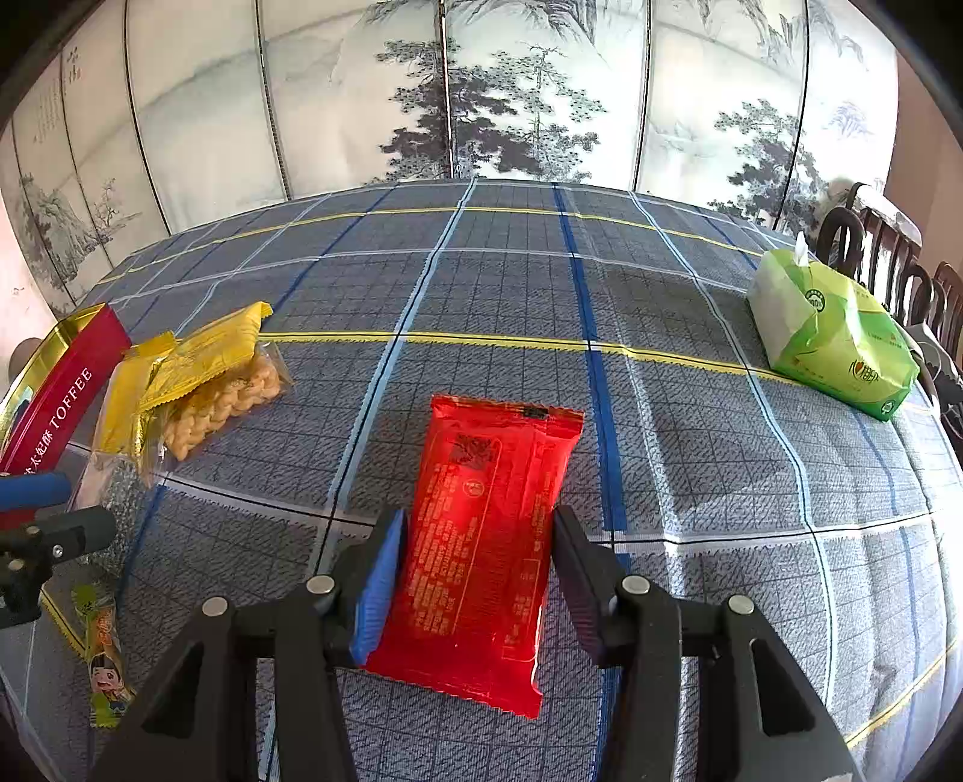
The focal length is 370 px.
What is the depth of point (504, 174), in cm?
78.4
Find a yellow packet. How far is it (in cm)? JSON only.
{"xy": [218, 346], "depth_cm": 15.4}
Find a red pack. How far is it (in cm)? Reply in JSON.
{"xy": [463, 622], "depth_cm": 9.2}
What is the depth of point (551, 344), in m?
0.190
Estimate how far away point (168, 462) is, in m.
0.145
